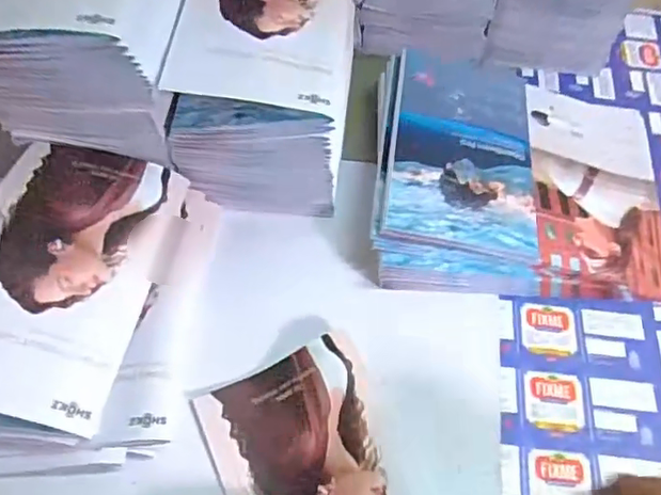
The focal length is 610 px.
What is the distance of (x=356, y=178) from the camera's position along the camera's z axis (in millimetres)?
449

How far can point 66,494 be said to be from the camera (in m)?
0.328

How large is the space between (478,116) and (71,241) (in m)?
0.289

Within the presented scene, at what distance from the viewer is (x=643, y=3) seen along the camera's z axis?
633mm

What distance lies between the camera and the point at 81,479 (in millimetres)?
331

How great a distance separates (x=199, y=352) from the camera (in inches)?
14.56

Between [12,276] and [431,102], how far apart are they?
295mm

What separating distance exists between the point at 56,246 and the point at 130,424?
0.352 feet

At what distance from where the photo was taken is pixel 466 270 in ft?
1.280

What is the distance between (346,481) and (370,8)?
1.199 ft

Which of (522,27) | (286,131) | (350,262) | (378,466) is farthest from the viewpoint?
(522,27)

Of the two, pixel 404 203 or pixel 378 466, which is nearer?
pixel 378 466

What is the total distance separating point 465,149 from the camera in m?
0.425

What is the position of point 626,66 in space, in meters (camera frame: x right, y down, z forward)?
(0.264, -0.162, 0.533)

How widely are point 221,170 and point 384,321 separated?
14.8 cm

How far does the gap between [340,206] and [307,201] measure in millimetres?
30

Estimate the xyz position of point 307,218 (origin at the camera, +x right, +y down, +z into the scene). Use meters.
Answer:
(-0.016, -0.021, 0.431)

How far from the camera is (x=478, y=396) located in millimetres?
365

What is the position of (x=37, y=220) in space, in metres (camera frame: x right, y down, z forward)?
(-0.167, -0.016, 0.356)

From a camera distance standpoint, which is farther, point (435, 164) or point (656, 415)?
point (435, 164)

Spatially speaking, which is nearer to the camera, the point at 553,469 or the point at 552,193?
the point at 553,469

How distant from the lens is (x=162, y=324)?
0.369 metres

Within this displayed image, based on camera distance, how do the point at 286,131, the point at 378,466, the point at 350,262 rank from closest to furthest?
the point at 378,466, the point at 286,131, the point at 350,262
